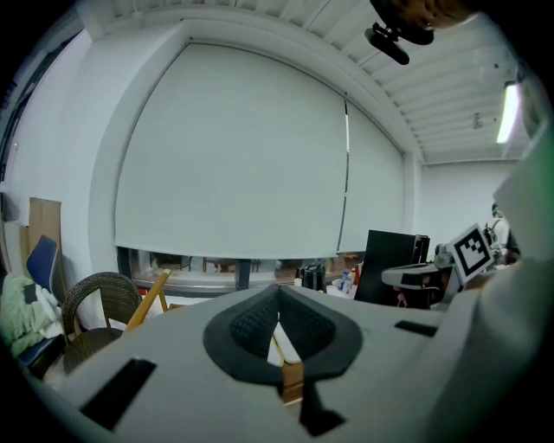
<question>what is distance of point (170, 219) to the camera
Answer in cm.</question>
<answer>64.6</answer>
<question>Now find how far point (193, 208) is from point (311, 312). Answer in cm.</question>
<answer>82.1</answer>
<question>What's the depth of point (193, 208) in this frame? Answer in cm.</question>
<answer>69.6</answer>
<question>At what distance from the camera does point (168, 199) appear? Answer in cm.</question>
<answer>63.3</answer>
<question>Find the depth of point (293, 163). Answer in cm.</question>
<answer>91.8</answer>
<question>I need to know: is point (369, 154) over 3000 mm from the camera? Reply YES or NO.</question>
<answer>NO.</answer>
